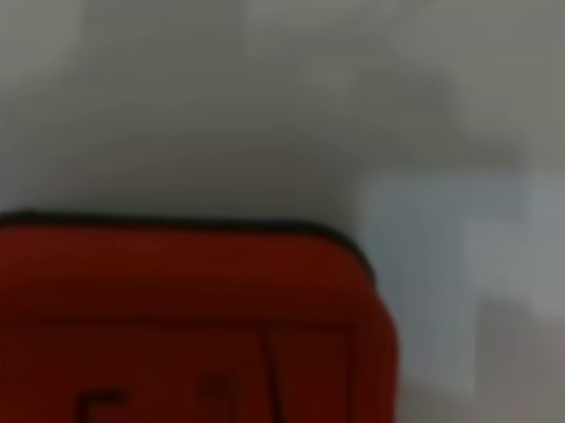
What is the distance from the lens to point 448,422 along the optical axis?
0.193 meters

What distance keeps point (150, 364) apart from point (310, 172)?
0.040 m

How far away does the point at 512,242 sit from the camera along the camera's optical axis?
18.7 cm

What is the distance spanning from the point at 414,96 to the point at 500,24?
0.016 m

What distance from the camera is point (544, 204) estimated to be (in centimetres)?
18.6

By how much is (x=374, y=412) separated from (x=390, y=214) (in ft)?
0.107

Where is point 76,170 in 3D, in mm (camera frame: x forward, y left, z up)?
(176, 30, 6)

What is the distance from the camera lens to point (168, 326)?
15.8 cm

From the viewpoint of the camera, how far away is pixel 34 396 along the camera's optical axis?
6.23 inches

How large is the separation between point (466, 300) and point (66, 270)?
0.063 m

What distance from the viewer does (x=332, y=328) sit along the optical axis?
16.1 centimetres

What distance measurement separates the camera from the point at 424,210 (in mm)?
184

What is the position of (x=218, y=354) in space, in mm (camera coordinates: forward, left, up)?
(160, 8, -19)

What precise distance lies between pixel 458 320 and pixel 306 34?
1.95 inches

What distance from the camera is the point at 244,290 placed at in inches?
6.30

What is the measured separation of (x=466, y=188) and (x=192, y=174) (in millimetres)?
40

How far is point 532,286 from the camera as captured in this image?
18.9cm

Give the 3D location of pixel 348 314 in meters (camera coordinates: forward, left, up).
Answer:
(0.161, -0.008, -0.013)
